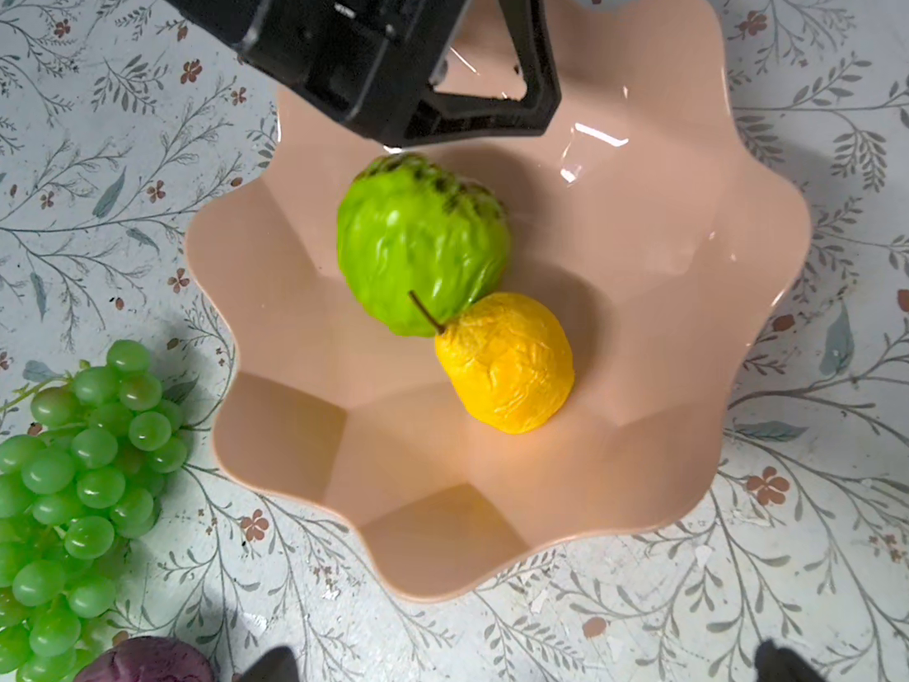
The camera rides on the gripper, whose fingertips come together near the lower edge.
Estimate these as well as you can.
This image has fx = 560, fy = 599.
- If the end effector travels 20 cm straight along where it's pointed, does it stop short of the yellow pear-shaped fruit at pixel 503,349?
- no
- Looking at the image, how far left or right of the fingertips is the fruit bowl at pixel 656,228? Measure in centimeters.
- right by 5.8 cm
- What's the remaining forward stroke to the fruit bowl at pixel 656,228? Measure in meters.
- 0.186 m
